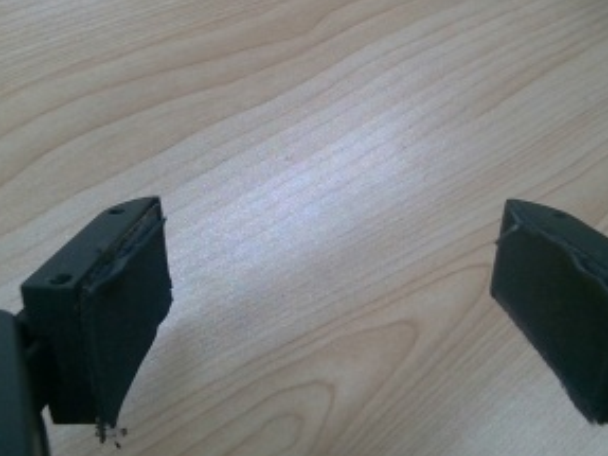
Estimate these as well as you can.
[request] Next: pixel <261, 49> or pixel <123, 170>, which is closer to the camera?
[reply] pixel <123, 170>
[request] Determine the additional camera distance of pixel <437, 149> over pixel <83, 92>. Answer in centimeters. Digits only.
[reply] 2.5
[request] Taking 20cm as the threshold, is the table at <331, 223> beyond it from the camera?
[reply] No
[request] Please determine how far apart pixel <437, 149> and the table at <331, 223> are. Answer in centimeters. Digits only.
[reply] 5.9
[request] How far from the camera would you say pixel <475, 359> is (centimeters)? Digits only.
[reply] 16.0
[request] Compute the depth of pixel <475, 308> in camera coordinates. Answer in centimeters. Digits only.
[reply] 16.7
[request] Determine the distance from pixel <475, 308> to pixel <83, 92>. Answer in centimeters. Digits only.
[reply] 16.1
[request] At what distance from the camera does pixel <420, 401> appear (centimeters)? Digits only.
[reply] 15.0
